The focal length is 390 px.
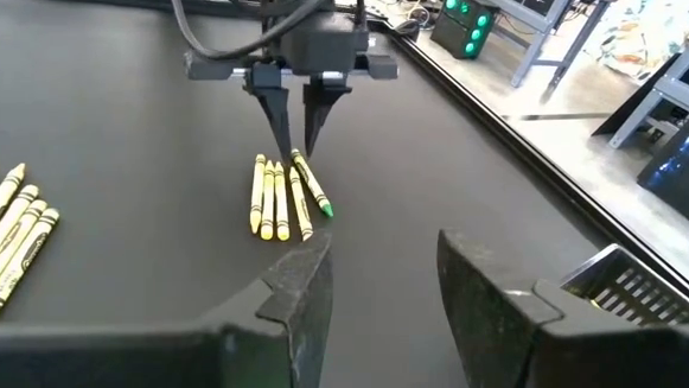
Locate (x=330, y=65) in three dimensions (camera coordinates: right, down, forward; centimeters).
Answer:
(-1.0, -9.2, 27.3)

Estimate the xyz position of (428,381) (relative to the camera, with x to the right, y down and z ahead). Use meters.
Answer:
(0.053, 0.118, 0.243)

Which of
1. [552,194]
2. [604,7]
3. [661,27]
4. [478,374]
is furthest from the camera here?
[661,27]

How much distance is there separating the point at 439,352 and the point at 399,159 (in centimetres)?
21.8

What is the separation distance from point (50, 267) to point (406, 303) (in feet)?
0.768

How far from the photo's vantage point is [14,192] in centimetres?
27.4

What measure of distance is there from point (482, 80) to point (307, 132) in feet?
10.032

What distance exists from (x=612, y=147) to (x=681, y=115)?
0.452 m

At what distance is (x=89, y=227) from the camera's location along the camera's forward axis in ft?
0.879

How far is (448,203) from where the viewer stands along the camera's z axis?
0.384m

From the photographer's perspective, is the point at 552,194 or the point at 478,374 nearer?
the point at 478,374

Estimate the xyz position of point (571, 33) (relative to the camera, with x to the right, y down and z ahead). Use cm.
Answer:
(197.4, -139.4, 325.3)

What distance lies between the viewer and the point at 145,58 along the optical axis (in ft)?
1.486

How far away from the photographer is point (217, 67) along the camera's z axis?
291 mm

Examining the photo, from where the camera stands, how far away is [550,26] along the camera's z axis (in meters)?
2.844

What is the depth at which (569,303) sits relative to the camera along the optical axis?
0.065 m

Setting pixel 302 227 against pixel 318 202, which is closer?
pixel 302 227

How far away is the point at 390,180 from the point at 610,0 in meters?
3.580

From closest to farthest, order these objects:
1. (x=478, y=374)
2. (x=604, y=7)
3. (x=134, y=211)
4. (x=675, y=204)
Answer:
1. (x=478, y=374)
2. (x=134, y=211)
3. (x=675, y=204)
4. (x=604, y=7)

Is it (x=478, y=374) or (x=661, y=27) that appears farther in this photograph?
(x=661, y=27)

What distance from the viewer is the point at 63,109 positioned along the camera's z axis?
351mm

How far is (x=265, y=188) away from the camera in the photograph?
33.0cm

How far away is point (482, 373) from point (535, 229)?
0.348 metres
